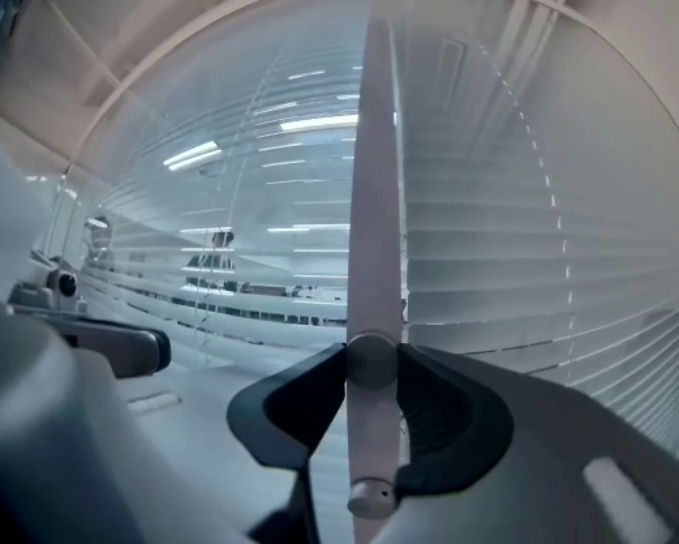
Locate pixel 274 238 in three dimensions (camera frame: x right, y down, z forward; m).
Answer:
(-0.061, -0.031, 0.180)

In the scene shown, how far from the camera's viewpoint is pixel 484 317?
4.74 inches

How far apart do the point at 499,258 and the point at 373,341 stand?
0.116 metres

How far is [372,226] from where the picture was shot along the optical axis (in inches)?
4.38

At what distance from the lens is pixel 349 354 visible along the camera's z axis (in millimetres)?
107

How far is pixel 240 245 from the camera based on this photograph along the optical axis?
19.0 centimetres

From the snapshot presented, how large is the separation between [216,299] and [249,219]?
8.5cm

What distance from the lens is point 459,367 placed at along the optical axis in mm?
63

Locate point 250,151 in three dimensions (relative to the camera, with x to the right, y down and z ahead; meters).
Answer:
(-0.109, -0.137, 0.203)

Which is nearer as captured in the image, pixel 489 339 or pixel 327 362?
pixel 327 362

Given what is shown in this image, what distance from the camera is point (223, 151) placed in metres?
0.215

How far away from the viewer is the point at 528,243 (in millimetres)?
117

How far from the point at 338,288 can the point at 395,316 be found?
64 mm

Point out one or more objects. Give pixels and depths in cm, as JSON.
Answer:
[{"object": "stick", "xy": [374, 244], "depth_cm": 11.0}]

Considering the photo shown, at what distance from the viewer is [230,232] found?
19.3 cm

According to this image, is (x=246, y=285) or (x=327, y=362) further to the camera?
(x=246, y=285)

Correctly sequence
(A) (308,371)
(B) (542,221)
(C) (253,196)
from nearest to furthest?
(A) (308,371) → (B) (542,221) → (C) (253,196)

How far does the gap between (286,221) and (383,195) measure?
4.02 inches
